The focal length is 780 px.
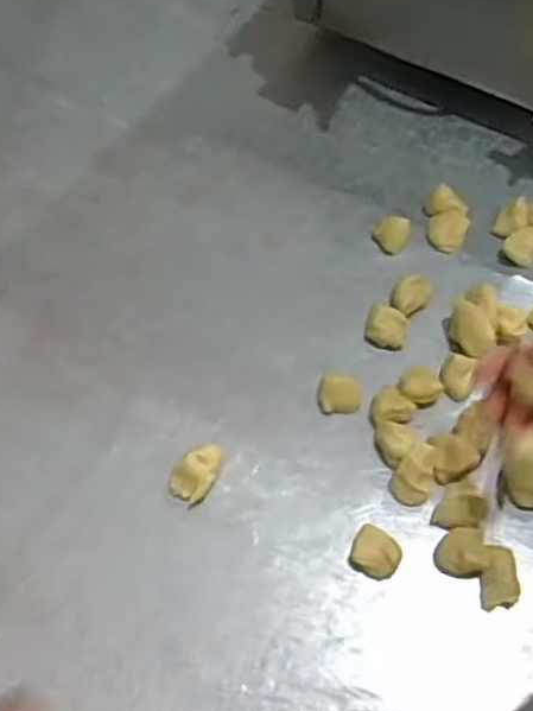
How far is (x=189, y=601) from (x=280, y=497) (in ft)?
0.30

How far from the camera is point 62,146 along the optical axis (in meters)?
0.77

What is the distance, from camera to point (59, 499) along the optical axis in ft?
1.89

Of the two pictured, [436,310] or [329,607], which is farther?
[436,310]

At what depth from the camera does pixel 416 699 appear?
0.51 meters

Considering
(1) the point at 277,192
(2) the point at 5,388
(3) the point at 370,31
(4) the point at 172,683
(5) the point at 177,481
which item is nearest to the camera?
(4) the point at 172,683

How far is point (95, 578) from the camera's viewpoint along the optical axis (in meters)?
0.55

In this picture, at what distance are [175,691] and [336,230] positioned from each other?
1.285 feet

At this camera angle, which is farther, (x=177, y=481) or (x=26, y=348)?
(x=26, y=348)

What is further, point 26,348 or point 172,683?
point 26,348

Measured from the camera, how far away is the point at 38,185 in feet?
2.44

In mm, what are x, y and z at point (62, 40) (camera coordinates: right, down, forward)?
(-213, -330, 821)

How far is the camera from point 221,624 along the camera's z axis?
0.53 m

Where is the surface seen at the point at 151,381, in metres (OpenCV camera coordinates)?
(-0.089, 0.020, 0.628)

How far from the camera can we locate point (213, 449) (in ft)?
1.88

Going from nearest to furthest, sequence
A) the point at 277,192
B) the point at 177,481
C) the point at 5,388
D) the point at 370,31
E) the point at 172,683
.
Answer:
the point at 172,683 → the point at 177,481 → the point at 5,388 → the point at 277,192 → the point at 370,31

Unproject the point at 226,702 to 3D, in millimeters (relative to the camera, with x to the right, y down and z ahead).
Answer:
(-24, 218, 513)

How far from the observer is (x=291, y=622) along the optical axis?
534 mm

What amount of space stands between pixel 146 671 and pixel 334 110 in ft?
1.79

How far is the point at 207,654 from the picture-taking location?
526 millimetres

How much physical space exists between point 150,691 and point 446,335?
1.112 ft

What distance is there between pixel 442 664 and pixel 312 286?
0.32 m

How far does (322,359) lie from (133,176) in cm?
26.5
